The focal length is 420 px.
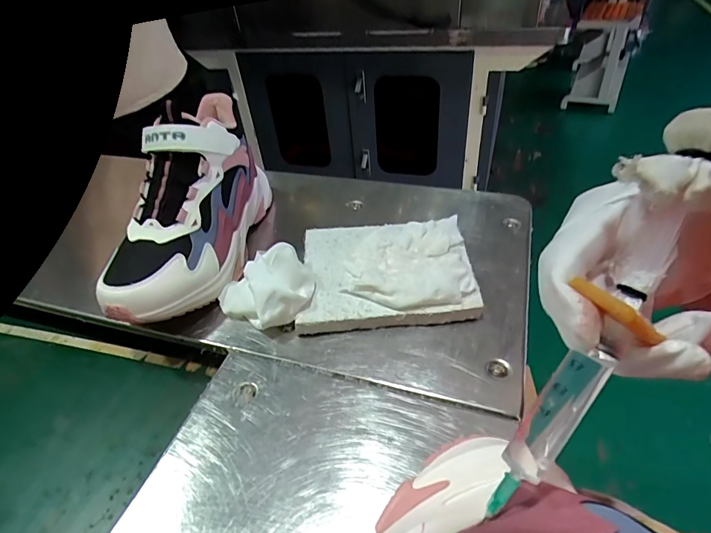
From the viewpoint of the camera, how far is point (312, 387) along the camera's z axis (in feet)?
1.07

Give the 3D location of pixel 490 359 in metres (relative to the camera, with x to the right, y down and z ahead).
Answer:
(0.107, 0.074, 0.335)

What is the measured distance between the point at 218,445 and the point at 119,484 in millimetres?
91

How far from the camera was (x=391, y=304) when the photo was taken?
1.170ft

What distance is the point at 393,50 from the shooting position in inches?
57.69

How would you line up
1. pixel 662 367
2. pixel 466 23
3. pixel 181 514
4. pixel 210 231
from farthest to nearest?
pixel 466 23
pixel 210 231
pixel 181 514
pixel 662 367

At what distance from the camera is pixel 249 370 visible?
0.34 metres

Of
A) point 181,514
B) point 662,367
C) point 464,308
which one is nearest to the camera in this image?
point 662,367

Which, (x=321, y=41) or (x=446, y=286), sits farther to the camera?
(x=321, y=41)

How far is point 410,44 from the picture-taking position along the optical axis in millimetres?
1413

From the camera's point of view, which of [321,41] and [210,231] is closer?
[210,231]

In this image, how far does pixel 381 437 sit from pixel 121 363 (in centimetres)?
26.6

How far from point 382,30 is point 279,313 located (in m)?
1.28

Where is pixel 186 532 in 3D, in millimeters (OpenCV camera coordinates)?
(-103, 162, 257)

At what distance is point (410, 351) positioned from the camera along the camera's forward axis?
1.132 ft

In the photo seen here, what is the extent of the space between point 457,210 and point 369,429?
0.29 m

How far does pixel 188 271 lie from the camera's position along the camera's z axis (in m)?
0.37

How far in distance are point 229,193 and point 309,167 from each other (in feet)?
4.75

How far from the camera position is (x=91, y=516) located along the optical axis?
0.30 meters

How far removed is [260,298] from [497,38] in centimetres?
134.0

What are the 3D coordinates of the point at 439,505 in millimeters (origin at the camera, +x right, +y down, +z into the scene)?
(37, 105, 185)

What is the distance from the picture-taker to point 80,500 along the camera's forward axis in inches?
12.21

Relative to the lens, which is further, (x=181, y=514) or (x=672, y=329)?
(x=181, y=514)
